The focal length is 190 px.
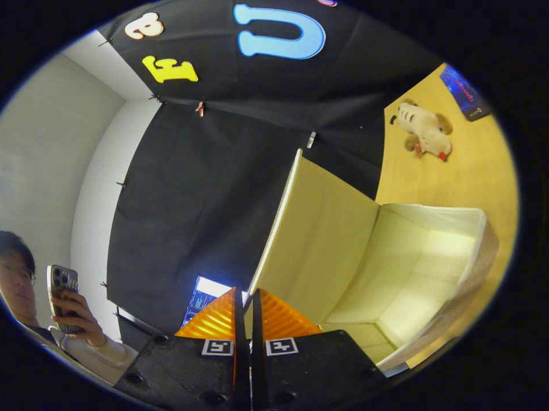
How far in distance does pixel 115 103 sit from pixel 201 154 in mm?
2097

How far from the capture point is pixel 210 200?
3.212ft

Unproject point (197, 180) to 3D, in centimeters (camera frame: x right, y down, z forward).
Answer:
(-43.9, -17.3, 101.0)

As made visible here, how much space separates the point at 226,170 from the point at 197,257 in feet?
1.933

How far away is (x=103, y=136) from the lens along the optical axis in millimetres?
1476

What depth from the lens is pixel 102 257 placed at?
1.254 metres

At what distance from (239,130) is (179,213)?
66.9cm

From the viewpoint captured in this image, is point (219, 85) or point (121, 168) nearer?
point (219, 85)

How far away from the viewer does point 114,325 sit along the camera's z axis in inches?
42.18

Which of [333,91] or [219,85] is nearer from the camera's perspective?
[333,91]

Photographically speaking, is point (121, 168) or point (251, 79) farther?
point (121, 168)

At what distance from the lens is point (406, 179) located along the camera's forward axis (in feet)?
1.394

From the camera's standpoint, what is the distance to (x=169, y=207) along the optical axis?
0.991m

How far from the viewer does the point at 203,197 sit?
0.991 meters

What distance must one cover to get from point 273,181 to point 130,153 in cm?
157.0

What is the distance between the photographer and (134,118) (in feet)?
4.882

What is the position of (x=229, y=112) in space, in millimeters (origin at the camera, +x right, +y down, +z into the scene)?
(-267, -694, 1050)
